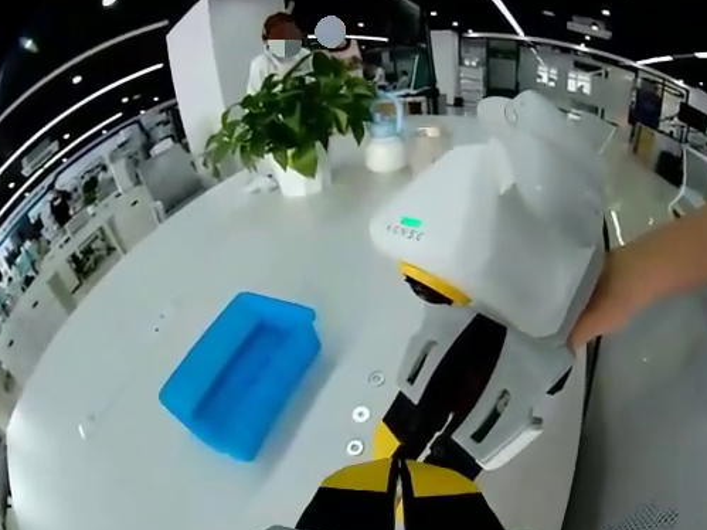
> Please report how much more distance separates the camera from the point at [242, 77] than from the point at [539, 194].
230 cm
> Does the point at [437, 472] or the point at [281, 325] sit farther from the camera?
the point at [281, 325]
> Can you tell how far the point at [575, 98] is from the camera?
353 cm
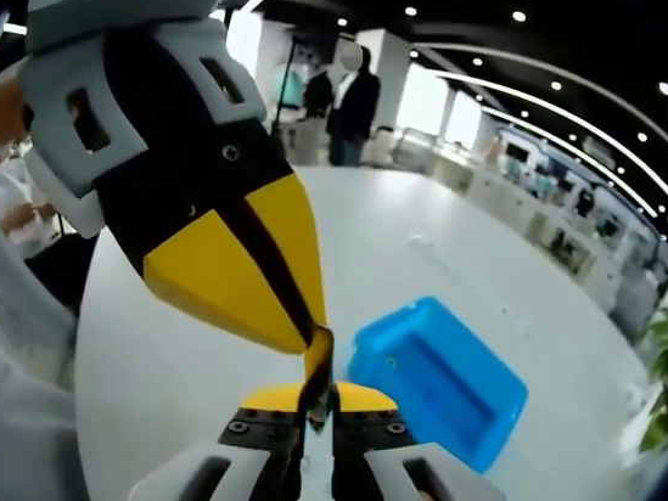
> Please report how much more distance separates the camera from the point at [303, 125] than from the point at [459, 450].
194 cm
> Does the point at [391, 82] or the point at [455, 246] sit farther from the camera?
the point at [391, 82]
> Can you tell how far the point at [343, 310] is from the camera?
31 cm
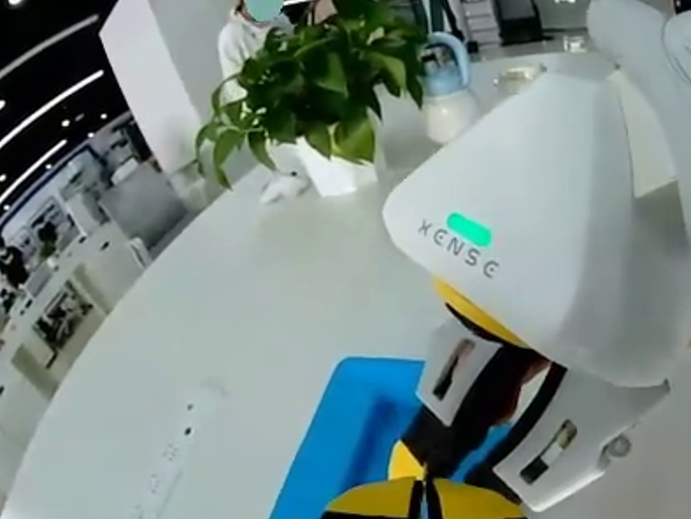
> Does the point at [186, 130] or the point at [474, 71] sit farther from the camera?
the point at [186, 130]
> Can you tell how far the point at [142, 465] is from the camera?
34 cm
